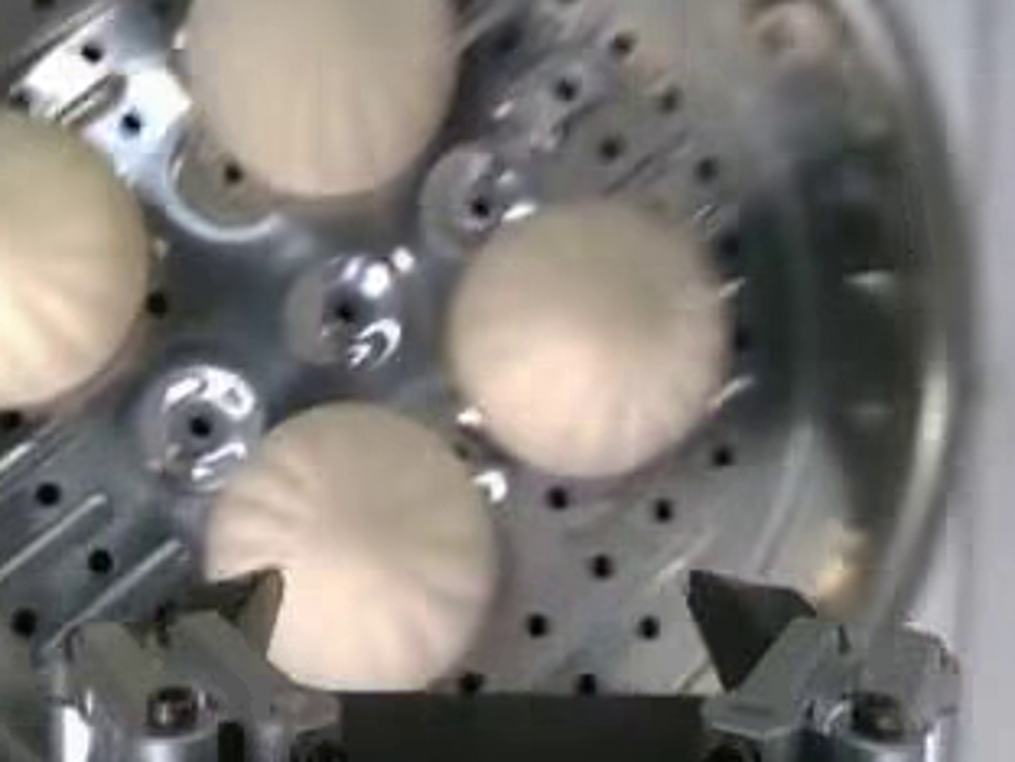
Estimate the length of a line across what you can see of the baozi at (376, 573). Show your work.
Physical size ≈ 7.2 cm
Edge pixels: (271, 435), (450, 671)
Apparent size = √((450 − 271)² + (671 − 435)²) = 296 px
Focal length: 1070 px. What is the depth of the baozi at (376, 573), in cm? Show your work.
Depth = focal length × physical size ÷ apparent size = 1070 × 7.2 ÷ 296 = 26.0 cm
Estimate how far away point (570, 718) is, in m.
0.16
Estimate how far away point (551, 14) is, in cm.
32.2
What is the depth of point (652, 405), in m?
0.27
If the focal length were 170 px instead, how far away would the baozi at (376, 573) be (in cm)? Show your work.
Depth = focal length × physical size ÷ apparent size = 170 × 7.2 ÷ 296 = 4.1 cm
